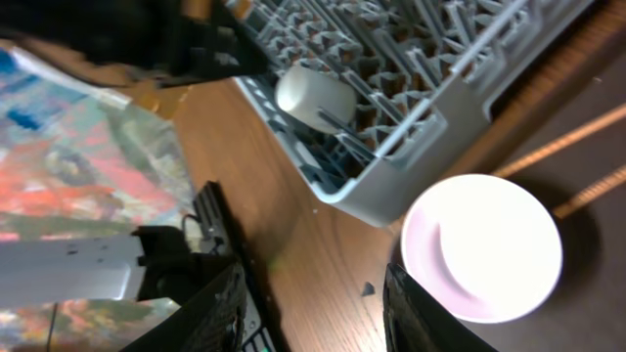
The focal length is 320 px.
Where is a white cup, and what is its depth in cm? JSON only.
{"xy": [309, 91], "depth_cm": 36.9}
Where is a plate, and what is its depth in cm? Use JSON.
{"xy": [481, 242], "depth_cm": 29.1}
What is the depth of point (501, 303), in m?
0.255
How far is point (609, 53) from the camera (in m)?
0.277
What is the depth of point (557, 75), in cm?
29.6
